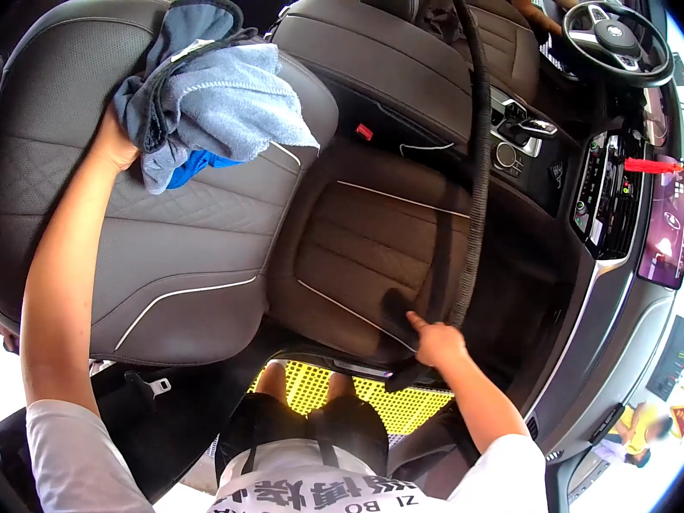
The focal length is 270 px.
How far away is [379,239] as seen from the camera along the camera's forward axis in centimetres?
63.6

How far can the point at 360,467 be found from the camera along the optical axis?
16.09 inches

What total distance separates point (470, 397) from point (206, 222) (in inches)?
20.52

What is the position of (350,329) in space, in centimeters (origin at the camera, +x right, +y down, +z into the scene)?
(2.2, 18.8, 65.9)

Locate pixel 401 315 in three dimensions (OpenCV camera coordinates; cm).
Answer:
(15.2, 14.9, 65.0)

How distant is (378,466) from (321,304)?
27.80 inches

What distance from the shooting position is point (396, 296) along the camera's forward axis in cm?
64.9

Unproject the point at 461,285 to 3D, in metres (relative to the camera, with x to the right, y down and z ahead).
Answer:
(0.249, 0.062, 0.513)

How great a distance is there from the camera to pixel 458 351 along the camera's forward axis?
1.335 ft

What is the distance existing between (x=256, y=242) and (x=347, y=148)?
315mm

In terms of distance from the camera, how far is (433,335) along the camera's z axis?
0.45 m

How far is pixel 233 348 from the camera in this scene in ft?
1.42

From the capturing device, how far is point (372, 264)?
64.4 centimetres

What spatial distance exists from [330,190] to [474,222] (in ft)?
1.15

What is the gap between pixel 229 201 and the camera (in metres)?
0.43

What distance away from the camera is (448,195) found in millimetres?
582
